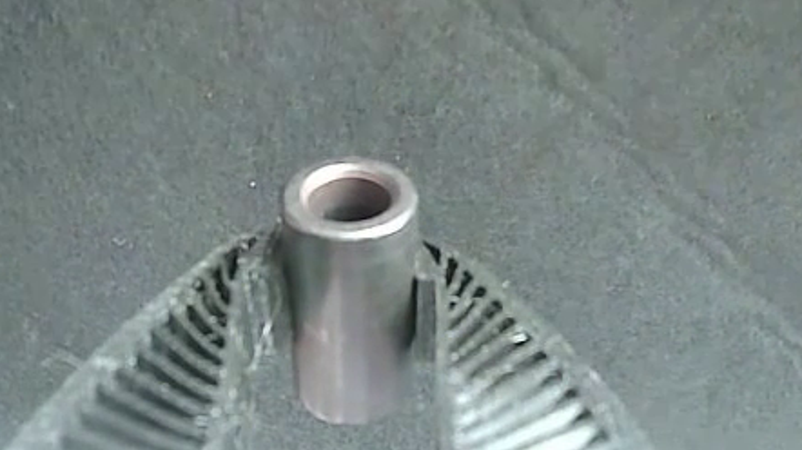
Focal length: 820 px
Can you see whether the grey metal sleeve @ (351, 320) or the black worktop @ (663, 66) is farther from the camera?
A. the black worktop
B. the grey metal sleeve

A

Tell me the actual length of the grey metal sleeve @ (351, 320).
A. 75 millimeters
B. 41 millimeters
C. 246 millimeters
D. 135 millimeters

B

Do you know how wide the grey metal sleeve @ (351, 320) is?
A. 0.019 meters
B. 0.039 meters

A

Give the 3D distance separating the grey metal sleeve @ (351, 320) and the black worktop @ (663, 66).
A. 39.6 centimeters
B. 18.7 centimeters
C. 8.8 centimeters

B

